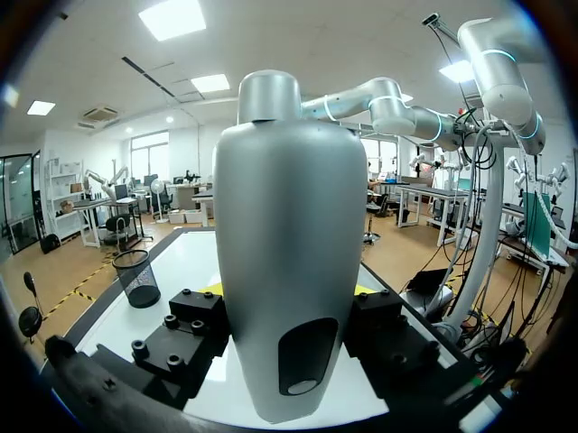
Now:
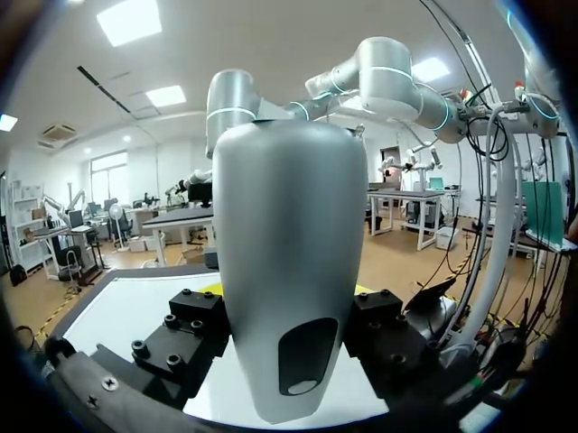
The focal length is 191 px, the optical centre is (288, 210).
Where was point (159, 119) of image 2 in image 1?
[202, 103]
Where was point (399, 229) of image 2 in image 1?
[425, 225]
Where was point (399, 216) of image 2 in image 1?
[426, 211]
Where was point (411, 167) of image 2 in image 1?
[440, 165]
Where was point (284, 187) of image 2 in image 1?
moved
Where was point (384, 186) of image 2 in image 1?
[416, 181]
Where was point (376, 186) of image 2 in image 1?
[408, 180]
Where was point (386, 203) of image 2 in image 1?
[416, 198]
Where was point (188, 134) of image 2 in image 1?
[230, 118]
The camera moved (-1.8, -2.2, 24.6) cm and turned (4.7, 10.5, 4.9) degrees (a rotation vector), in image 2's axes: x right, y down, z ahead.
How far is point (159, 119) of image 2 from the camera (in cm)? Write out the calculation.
Match in image 1: (202, 103)
Lens distortion: too large to triangulate
Depth by eye ≈ 281.5 cm
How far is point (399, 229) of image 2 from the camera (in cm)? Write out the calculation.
Match in image 1: (425, 225)
Lens distortion: too large to triangulate
Depth by eye ≈ 327.0 cm
